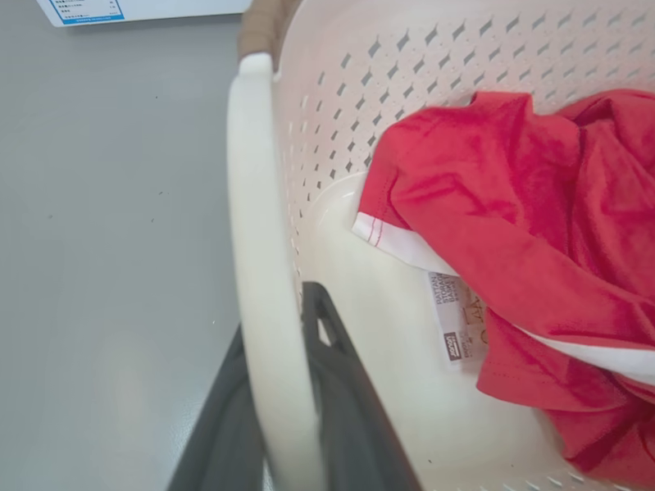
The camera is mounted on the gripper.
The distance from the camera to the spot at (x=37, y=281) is 22cm.
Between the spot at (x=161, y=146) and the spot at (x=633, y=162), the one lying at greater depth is the spot at (x=161, y=146).
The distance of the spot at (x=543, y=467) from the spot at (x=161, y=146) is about 28cm.
